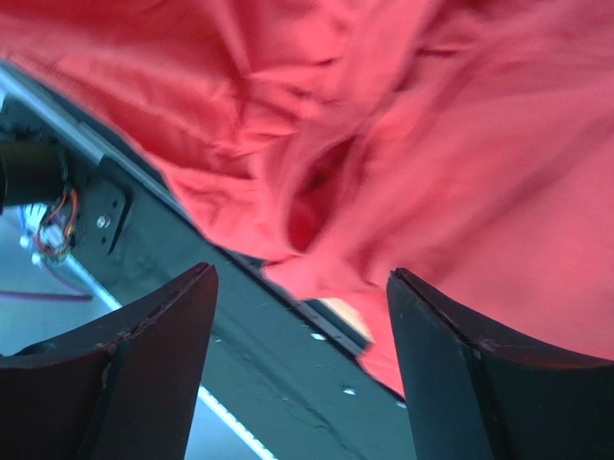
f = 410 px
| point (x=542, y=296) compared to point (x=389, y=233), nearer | point (x=542, y=296) |
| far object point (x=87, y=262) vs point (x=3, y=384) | point (x=87, y=262) |
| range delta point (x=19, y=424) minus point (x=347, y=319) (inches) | -9.2 |
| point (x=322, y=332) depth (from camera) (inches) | 11.7 |
